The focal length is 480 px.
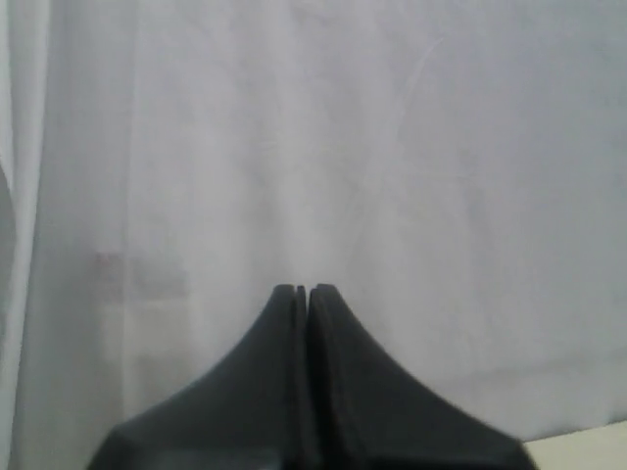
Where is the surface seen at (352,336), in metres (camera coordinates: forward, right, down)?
(0.089, 0.008, 0.023)

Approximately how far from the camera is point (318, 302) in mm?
104

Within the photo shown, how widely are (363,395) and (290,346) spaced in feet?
0.066

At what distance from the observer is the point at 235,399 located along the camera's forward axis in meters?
0.066

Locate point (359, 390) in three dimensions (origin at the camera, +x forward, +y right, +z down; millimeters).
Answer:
(70, 7, 26)

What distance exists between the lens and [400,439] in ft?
0.181

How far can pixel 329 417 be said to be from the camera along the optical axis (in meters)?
0.066

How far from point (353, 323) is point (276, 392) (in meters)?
0.030

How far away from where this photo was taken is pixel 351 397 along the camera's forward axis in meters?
0.068

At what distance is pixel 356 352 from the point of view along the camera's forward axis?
8.3 centimetres

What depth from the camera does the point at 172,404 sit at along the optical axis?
0.209 ft

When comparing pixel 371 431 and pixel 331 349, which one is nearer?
pixel 371 431

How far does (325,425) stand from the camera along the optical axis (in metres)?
0.070

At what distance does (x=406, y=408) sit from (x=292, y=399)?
15 millimetres

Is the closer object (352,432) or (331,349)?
(352,432)
